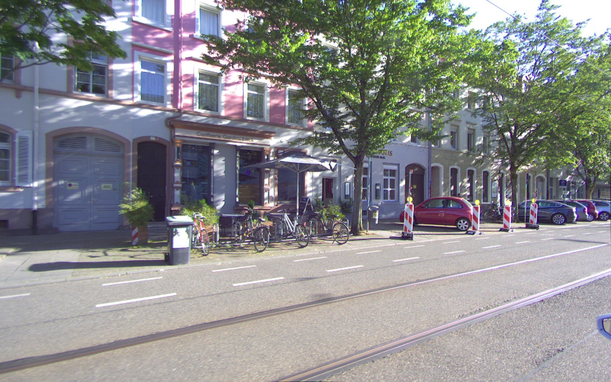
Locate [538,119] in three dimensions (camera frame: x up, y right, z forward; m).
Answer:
(3.78, 12.26, 16.61)

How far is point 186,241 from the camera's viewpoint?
7.19 metres

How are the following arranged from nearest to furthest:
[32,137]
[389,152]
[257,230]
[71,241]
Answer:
[257,230], [71,241], [32,137], [389,152]

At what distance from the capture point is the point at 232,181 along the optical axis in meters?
14.6

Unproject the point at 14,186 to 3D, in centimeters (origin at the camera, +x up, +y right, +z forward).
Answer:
(22, -980, 1046)

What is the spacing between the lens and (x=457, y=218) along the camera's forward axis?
47.9 ft

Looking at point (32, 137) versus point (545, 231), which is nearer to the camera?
point (32, 137)

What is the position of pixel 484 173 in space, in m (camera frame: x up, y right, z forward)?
(1.56, 14.89, 26.43)

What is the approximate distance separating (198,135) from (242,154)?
12.8 feet

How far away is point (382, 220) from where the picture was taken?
17.5 m

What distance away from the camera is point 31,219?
35.1ft

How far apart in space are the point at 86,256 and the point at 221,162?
23.9ft

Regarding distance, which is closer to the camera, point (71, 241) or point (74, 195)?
point (71, 241)

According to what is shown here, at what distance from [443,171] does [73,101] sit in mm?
22074

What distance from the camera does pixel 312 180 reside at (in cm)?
1692

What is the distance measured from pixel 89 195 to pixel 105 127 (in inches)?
101

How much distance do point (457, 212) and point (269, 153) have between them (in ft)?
30.7

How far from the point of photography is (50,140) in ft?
36.4

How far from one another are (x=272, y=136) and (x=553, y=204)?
1791 cm

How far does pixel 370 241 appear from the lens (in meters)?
10.7

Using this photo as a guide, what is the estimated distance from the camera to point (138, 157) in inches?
497

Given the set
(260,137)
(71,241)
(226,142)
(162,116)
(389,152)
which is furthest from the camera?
(389,152)

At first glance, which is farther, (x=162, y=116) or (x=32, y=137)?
(x=162, y=116)
